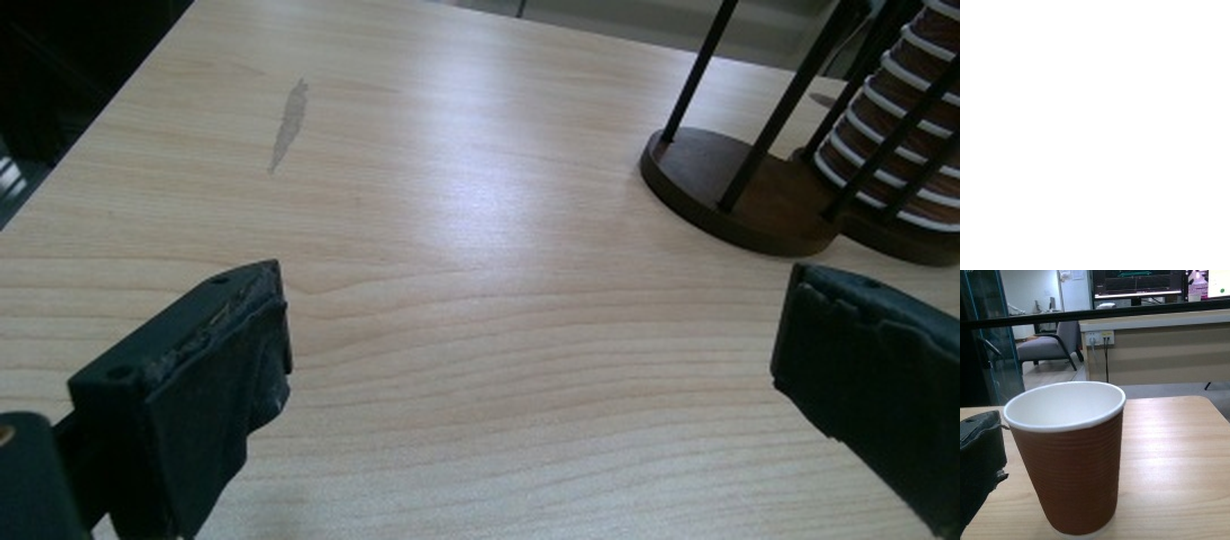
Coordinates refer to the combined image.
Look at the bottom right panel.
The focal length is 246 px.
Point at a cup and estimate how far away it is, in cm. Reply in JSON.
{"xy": [1066, 456], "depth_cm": 15.3}
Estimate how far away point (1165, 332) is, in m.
1.419
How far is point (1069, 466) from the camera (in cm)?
15.7
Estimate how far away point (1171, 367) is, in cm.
149.7
